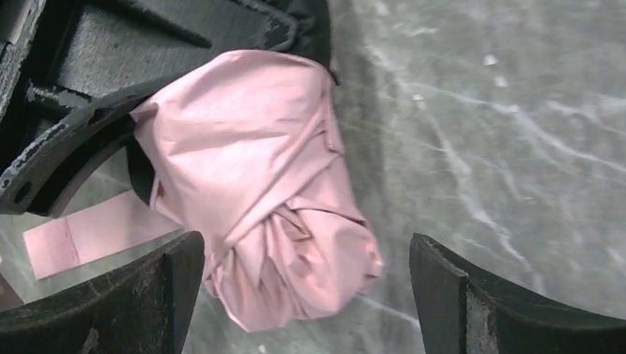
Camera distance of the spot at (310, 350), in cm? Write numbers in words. twenty centimetres
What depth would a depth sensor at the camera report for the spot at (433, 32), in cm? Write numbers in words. nineteen centimetres
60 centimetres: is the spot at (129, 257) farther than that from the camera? no
